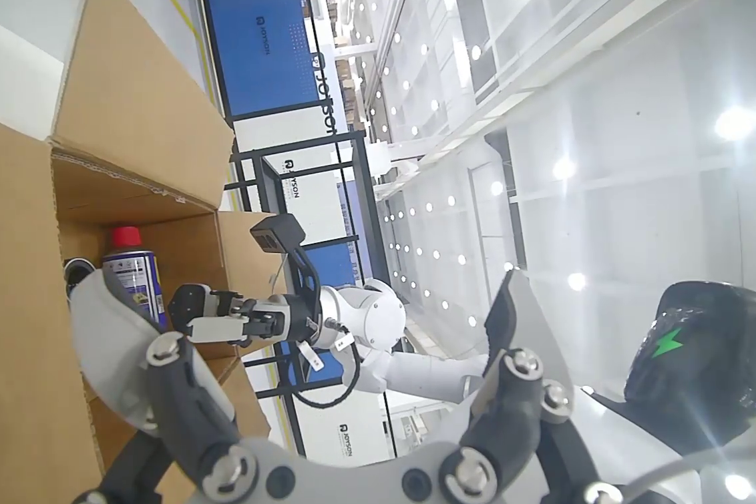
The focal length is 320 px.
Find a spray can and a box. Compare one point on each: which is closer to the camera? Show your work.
Spray can: at (131, 274), depth ≈ 41.3 cm
Box: at (0, 232), depth ≈ 13.8 cm
Depths: 13.8 < 41.3
Answer: box
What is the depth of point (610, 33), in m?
3.57
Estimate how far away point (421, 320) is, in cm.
703.9
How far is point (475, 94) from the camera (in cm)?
498.0
